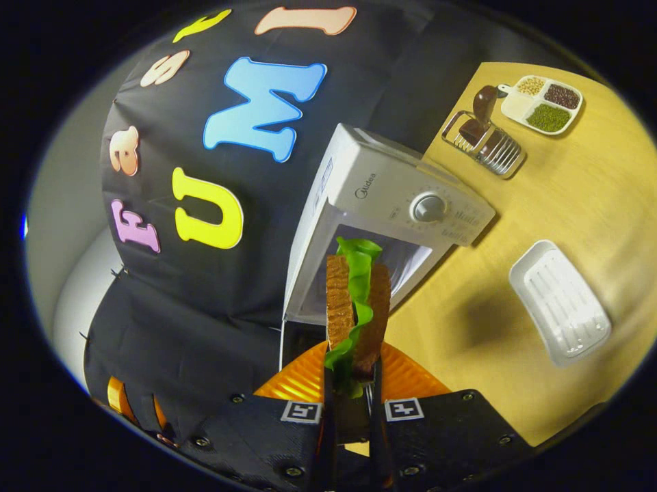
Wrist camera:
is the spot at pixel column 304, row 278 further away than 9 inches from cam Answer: Yep.
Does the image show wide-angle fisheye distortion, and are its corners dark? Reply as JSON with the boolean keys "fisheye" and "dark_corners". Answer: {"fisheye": true, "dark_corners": true}
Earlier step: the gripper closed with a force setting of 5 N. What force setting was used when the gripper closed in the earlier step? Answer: 5 N
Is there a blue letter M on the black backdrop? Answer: Yes, there is a blue M on the backdrop.
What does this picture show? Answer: A robot gripper holds a sandwich with lettuce near a white microwave on a light wooden table, with colourful letters on a black backdrop behind it.
